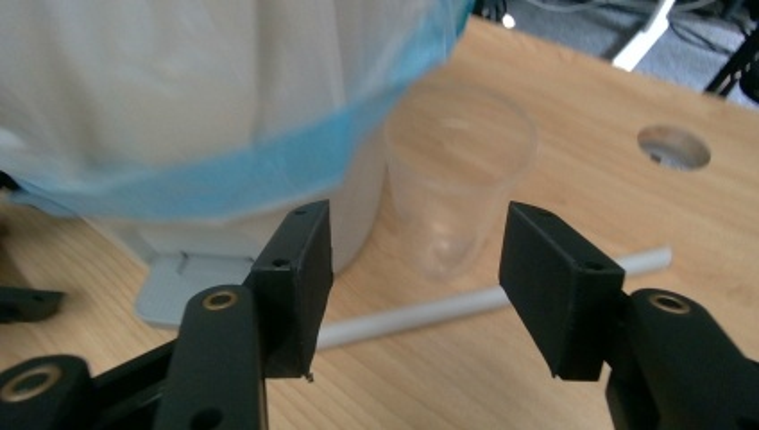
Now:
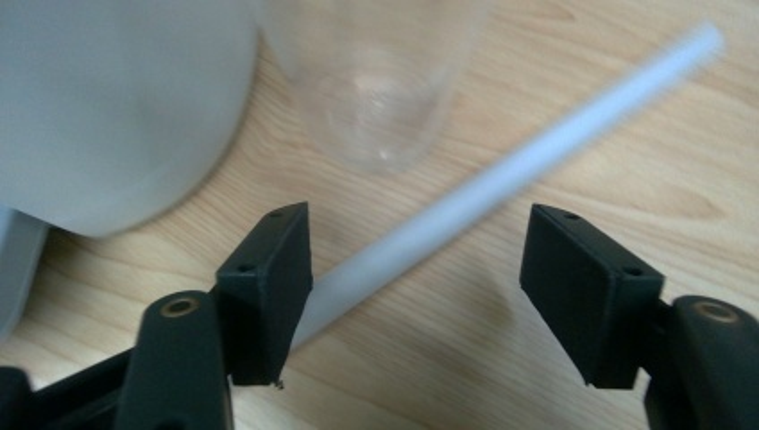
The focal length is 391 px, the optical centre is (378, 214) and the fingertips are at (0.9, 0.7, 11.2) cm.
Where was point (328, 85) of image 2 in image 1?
[415, 225]
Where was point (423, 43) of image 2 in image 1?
[472, 209]
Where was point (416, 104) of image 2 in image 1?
[463, 244]
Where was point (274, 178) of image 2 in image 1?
[378, 273]
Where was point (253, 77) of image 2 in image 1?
[376, 217]
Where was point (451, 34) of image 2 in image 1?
[489, 205]
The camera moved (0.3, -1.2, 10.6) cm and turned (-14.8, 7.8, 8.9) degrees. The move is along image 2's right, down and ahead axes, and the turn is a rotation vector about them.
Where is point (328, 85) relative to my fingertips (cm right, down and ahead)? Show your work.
Match in image 1: (415, 225)
Lens distortion: small
With the camera's turn undone = (415, 225) rotated by (14.8, -7.8, -8.9) degrees = (355, 121)
Parallax in y = 121 − 85 = 36 px
Pixels from centre = 121 − 214 = -93 px
Depth = (focal length × move down − pixels from centre × move ahead) / parallax = (391 × (-1.2) − (-93) × 10.6) / 36 = (-469.2 − (-985.8)) / 36 = 516.6 / 36 = 14.4 cm
Right of the camera = (x − centre x) × depth / focal length = (328 − 378) × 14.4 / 391 = -1.8 cm
Down from the camera = (y − centre y) × depth / focal length = (85 − 214) × 14.4 / 391 = -4.8 cm
From the fingertips = (right, down, depth) − fingertips = (-1.8, -4.8, 14.4) − (0.9, 0.7, 11.2) = (-2.7, -5.5, 3.2) cm
Between the fingers? no
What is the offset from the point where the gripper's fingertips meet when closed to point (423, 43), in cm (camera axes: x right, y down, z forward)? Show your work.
Match in image 1: (472, 209)
Lens distortion: small
With the camera's turn undone = (472, 209) rotated by (14.8, -7.8, -8.9) degrees = (410, 96)
Parallax in y = 96 − 43 = 53 px
Pixels from centre = 96 − 214 = -118 px
Depth = (focal length × move down − pixels from centre × move ahead) / parallax = (391 × (-1.2) − (-118) × 10.6) / 53 = (-469.2 − (-1250.8)) / 53 = 781.6 / 53 = 14.7 cm
Right of the camera = (x − centre x) × depth / focal length = (423 − 378) × 14.7 / 391 = 1.7 cm
Down from the camera = (y − centre y) × depth / focal length = (43 − 214) × 14.7 / 391 = -6.4 cm
From the fingertips = (right, down, depth) − fingertips = (1.7, -6.4, 14.7) − (0.9, 0.7, 11.2) = (0.8, -7.1, 3.5) cm
Between the fingers? no
